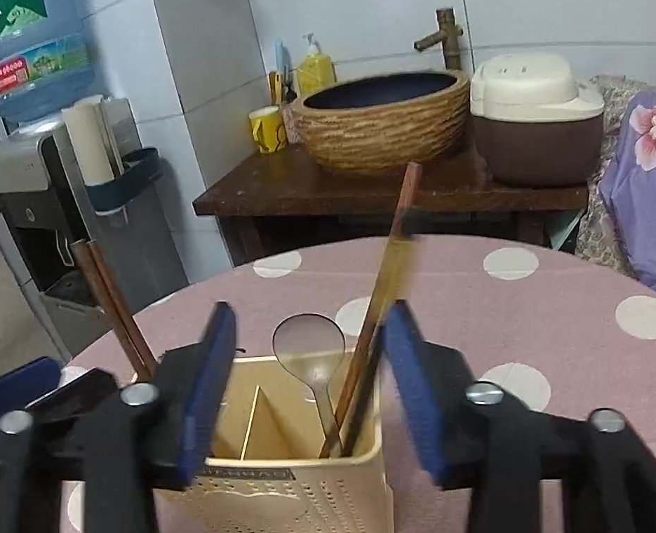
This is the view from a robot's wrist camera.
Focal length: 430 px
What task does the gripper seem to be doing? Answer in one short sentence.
It seems to be putting chopsticks into the utensil holder or taking them out.
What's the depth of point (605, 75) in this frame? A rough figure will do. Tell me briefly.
83 centimetres.
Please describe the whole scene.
A gripper with blue pads reaches over a round table with a pink cloth, where a beige holder contains a spoon and some chopsticks. Behind the table, a brown wooden counter holds a round basin with a tap, a yellow cup and a brown container with a white lid. A water dispenser with a large blue bottle stands on the left against a tiled wall.
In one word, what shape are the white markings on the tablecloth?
Round
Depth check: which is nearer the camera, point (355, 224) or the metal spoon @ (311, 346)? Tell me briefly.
The closer one is the metal spoon @ (311, 346).
